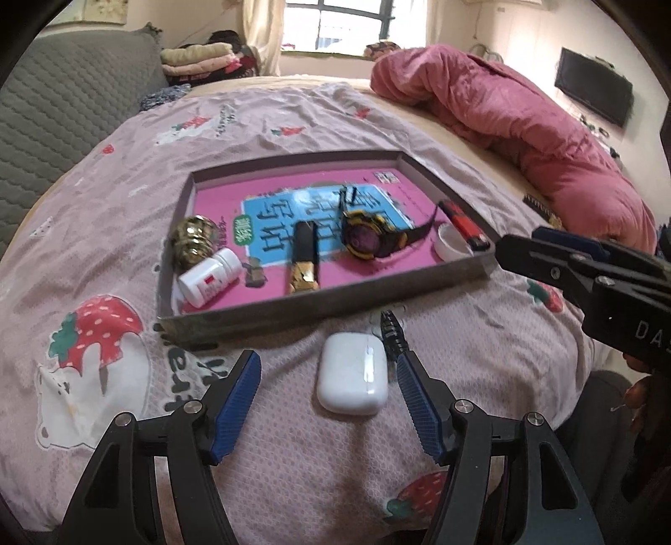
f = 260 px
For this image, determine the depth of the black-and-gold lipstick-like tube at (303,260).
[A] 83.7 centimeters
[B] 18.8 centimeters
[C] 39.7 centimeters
B
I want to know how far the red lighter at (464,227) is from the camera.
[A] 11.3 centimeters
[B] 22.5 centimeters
B
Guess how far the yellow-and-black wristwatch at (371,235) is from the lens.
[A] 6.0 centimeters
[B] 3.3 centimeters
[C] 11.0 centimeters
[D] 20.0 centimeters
D
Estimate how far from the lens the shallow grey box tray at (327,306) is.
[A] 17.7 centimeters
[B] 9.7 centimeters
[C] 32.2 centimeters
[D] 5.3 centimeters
A
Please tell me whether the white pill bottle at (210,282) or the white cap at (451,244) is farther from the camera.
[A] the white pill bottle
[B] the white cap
B
